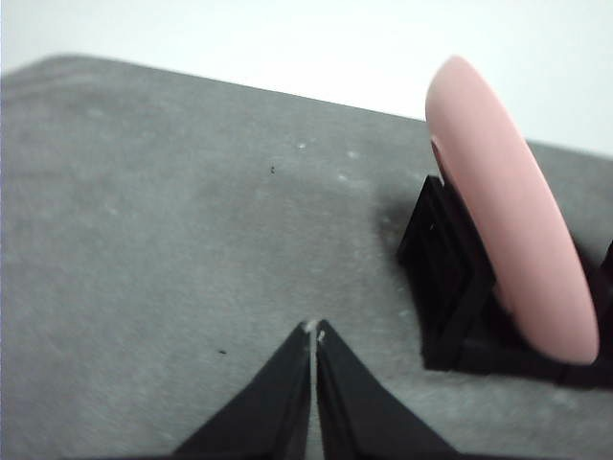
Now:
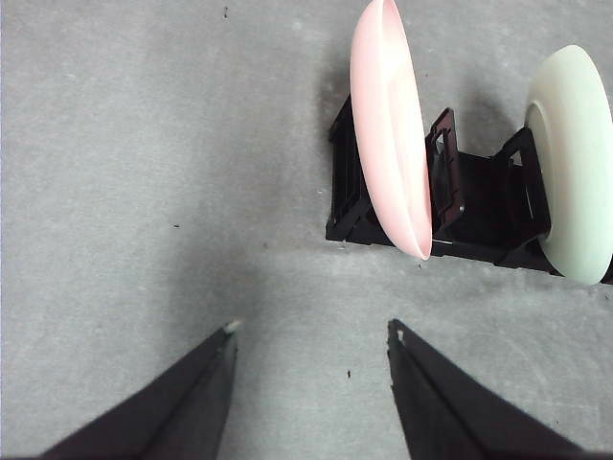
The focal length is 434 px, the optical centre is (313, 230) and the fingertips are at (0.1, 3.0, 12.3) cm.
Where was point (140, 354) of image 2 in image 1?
out of view
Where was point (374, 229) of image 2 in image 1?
[492, 345]
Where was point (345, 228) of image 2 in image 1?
[451, 344]
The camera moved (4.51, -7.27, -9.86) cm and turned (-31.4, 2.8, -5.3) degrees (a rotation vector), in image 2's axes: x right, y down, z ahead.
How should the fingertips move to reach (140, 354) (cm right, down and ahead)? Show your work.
Match in image 1: out of view, so can't triangulate
Depth by eye ≈ 30.5 cm
Right of the camera = (x - centre x) · depth / focal length = (140 - 313) · 30.5 / 434 = -12.2 cm
Down from the camera = (y - centre y) · depth / focal length = (354 - 230) · 30.5 / 434 = 8.7 cm
From the fingertips = (right, down, depth) - fingertips = (-12.2, 8.7, 30.5) - (0.1, 3.0, 12.3) = (-12.3, 5.7, 18.2) cm
Between the fingers? no
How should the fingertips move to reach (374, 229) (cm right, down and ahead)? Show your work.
Match in image 1: (492, 345)
Lens distortion: small
Without the rotation = (492, 345) rotated by (31.4, -2.8, 5.3) degrees = (467, 117)
Disparity in y = 117 - 229 = -112 px
Pixels from centre = 117 - 230 = -113 px
Depth = (focal length · move down - pixels from centre · move ahead) / disparity = (434 · (-7.27) - (-113) · (-9.86)) / (-112) = (-3155.18 - 1114.18) / (-112) = -4269.36 / (-112) = 38.1 cm
Right of the camera = (x - centre x) · depth / focal length = (374 - 313) · 38.1 / 434 = 5.4 cm
Down from the camera = (y - centre y) · depth / focal length = (229 - 230) · 38.1 / 434 = -0.1 cm
From the fingertips = (right, down, depth) - fingertips = (5.4, -0.1, 38.1) - (0.1, 3.0, 12.3) = (5.3, -3.1, 25.8) cm
Between the fingers? no
